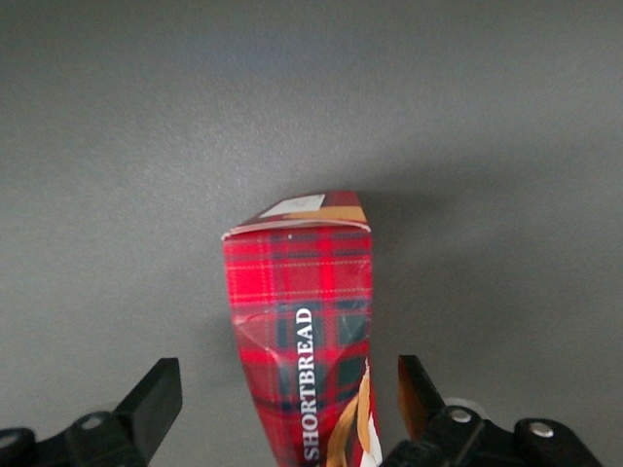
Q: how much to nudge the hand left or right for the red tartan box at 299,320
Use millimetres. Leave out the unit. Positive means right.
A: +8
